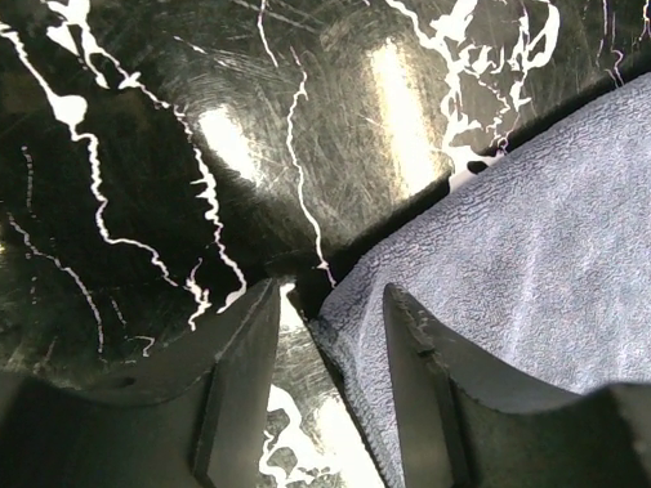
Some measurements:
> The grey towel at pixel <584, 260> is to the right of the end effector, true? Reply YES or NO.
YES
> how far do I still have to push forward to be even with the grey towel at pixel <584, 260>
Answer in centimeters. Just the number.
3.9
